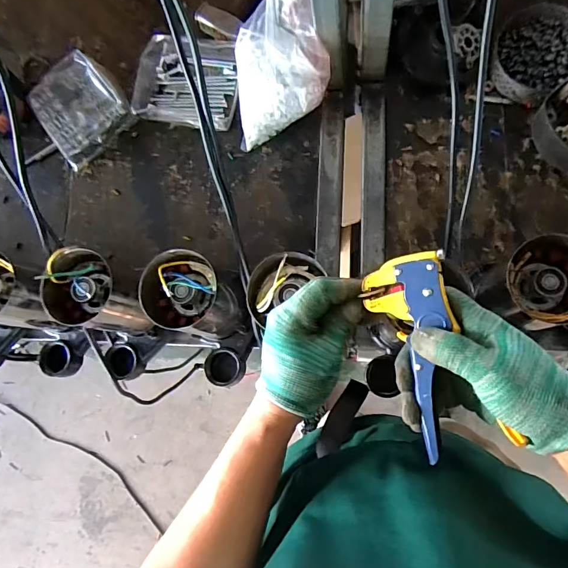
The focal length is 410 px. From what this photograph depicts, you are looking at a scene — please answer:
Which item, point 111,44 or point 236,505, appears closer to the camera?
point 236,505

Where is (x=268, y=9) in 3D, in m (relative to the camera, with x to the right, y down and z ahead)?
(-0.020, -0.367, 0.577)

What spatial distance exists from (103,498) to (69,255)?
1.21 metres

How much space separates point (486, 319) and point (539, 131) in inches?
16.29

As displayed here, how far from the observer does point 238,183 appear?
0.67 meters

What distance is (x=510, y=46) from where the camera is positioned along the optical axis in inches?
24.15

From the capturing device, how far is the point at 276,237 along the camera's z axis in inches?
25.24

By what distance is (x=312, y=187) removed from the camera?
2.112 ft

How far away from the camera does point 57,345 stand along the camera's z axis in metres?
0.64

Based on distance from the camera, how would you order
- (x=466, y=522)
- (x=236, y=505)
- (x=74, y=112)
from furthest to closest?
(x=74, y=112) → (x=236, y=505) → (x=466, y=522)

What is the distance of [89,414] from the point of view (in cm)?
144.6

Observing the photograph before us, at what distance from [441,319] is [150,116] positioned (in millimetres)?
616

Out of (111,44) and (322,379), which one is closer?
(322,379)

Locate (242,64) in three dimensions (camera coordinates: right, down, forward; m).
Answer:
(-0.061, -0.322, 0.628)

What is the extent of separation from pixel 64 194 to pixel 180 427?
97.7 centimetres

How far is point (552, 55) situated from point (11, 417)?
1.82 metres

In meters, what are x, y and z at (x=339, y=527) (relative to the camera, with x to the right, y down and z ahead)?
(0.041, 0.180, 0.285)

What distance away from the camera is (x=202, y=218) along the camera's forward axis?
691mm

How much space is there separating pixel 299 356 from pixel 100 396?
4.427ft

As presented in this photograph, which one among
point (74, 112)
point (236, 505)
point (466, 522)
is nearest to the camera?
point (466, 522)

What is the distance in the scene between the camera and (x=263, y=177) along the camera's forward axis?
0.67 m

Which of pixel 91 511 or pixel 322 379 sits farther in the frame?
pixel 91 511

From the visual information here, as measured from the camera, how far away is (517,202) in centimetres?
58.2
